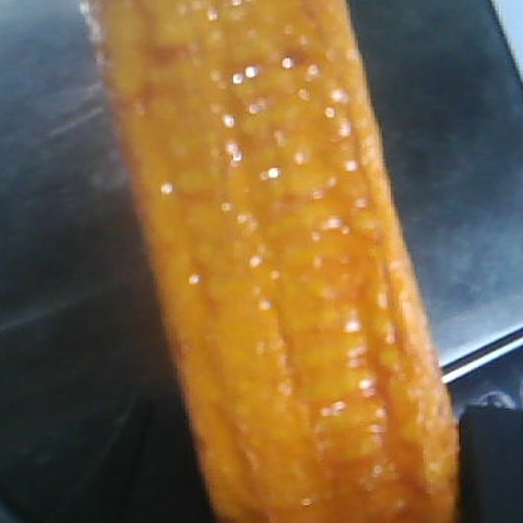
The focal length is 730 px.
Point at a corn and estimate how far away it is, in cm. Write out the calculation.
Location: (294, 315)
Edges: (163, 319), (406, 256)
Apparent span = sqrt((406 - 163)^2 + (319 - 256)^2) = 251 px
Actual span ≈ 3.0 cm
Distance from the camera = focal length * actual span / apparent span = 730 * 3.0 / 251 = 8.7 cm
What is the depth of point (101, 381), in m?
0.14
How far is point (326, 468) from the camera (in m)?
0.08
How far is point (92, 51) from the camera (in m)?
0.15
